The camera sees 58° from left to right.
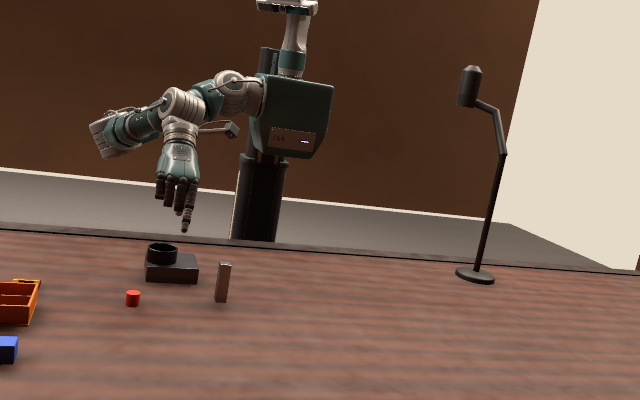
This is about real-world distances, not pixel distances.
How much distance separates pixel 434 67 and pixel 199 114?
213.49 inches

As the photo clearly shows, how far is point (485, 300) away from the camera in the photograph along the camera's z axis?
130.8 centimetres

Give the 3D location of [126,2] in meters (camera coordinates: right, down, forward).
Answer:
(-1.722, -1.758, 5.118)

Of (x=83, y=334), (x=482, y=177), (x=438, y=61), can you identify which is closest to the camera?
(x=83, y=334)

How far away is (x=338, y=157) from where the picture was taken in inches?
239.90

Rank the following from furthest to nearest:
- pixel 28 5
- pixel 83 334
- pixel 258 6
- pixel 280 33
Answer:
pixel 280 33 > pixel 28 5 > pixel 258 6 > pixel 83 334

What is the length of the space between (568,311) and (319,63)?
4.783m

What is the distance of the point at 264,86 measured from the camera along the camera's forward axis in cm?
155.1

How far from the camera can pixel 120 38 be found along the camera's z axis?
5171 mm

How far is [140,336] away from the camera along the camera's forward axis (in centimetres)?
85.4

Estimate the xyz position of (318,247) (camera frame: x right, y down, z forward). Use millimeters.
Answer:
(-4, 122, 1482)

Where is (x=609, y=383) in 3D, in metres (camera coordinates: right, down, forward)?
(0.493, 0.313, 0.980)

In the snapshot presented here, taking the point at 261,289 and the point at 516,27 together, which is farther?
the point at 516,27

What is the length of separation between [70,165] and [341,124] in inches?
104.94

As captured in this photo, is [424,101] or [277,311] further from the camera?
[424,101]

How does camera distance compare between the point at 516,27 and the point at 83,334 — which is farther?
the point at 516,27

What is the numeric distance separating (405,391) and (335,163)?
17.423 ft

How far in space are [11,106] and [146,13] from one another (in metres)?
1.434

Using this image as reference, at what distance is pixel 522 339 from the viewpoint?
1110 millimetres

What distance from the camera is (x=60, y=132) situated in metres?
5.198

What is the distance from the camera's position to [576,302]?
4.648ft

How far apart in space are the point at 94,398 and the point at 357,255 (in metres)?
0.886

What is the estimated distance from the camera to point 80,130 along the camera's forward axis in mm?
5246
